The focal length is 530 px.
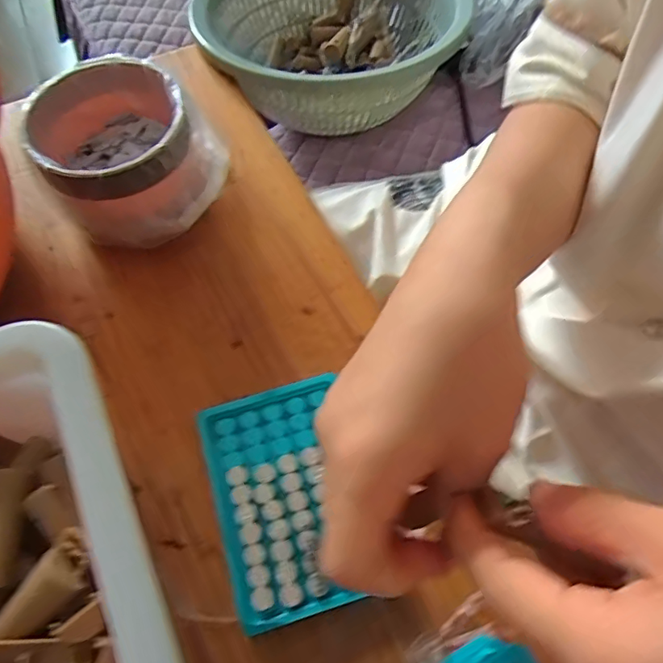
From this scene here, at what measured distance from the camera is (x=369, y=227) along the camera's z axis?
17.17 inches

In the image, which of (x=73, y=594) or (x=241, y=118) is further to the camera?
(x=241, y=118)

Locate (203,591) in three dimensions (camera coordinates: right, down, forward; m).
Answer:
(-0.074, 0.149, 0.304)

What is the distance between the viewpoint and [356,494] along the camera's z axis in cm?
16.2

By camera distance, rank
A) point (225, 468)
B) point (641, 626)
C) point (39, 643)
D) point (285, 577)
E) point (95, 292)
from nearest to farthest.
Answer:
1. point (641, 626)
2. point (39, 643)
3. point (285, 577)
4. point (225, 468)
5. point (95, 292)

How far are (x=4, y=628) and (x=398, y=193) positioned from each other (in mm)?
388

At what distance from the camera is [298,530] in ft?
1.010

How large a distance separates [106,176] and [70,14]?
0.592 meters

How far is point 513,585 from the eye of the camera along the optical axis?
0.497 ft

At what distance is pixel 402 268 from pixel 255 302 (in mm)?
118

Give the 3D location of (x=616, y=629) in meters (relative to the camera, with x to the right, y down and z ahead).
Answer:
(0.069, 0.072, 0.132)

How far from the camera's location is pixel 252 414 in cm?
34.2

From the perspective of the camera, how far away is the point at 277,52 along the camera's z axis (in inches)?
24.69

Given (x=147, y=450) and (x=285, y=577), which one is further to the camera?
(x=147, y=450)

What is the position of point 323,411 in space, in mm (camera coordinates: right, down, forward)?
(-3, 29, 193)

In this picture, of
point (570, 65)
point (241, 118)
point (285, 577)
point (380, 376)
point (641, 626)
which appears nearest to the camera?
point (641, 626)

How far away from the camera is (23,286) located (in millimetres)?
385

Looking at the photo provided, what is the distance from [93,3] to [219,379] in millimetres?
662

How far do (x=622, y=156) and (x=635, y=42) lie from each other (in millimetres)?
44

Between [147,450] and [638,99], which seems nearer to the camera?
[638,99]

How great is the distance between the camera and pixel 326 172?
1.888ft

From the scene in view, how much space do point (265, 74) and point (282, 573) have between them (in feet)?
1.300

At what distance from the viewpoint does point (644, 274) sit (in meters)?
0.257
